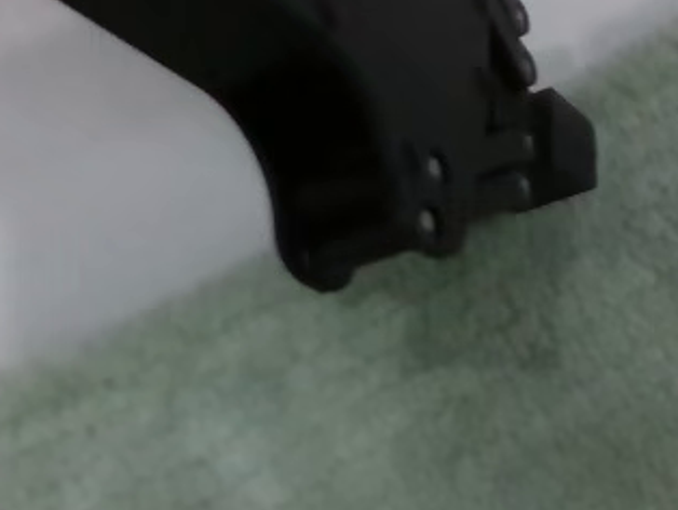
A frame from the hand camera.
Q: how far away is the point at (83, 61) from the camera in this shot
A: Seen from the camera, the point at (83, 61) lies at a depth of 29.9 cm.
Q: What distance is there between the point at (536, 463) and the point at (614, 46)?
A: The real-world distance between the point at (536, 463) and the point at (614, 46) is approximately 10.1 cm.
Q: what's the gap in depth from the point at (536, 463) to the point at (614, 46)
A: Subtracting the depth of the point at (536, 463) from that of the point at (614, 46) gives 5.1 cm.
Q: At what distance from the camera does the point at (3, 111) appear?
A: From the lens, the point at (3, 111) is about 29.3 cm away.
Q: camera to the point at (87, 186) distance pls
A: The z-distance from the camera to the point at (87, 186) is 28.0 cm.
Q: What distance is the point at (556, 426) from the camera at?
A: Judging by eye, the point at (556, 426) is 23.9 cm from the camera.
